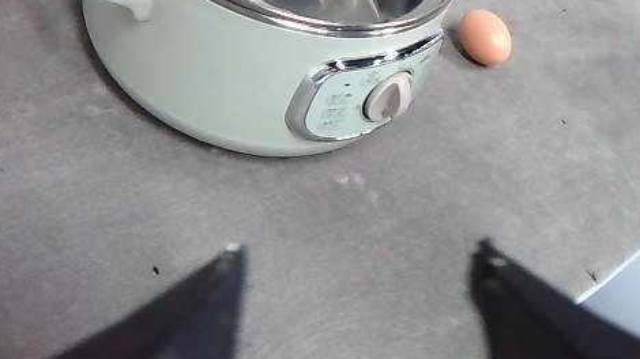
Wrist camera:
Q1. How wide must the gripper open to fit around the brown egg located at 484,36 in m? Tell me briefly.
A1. 0.048 m wide.

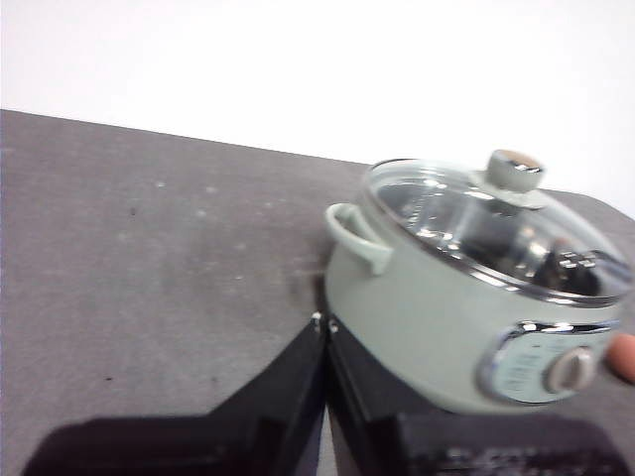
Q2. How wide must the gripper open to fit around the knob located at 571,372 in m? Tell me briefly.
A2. 0.036 m wide.

